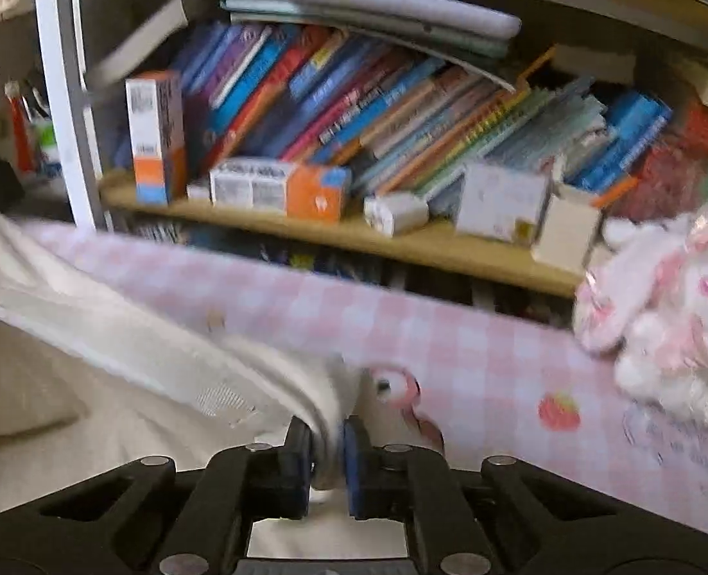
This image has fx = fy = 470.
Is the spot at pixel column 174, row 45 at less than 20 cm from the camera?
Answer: No.
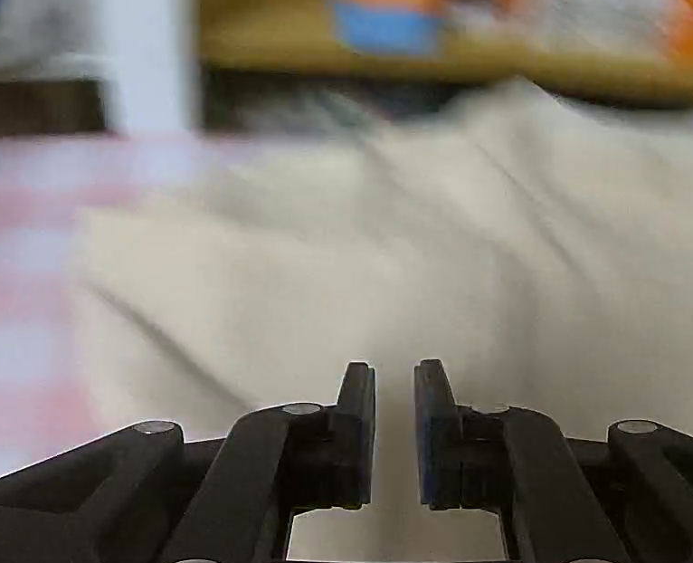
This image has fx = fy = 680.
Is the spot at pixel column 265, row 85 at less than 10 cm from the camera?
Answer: No.
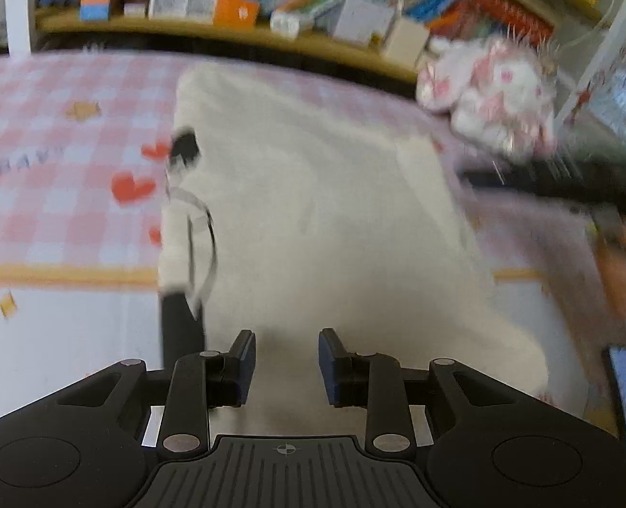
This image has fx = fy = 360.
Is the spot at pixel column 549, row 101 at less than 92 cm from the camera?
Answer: Yes.
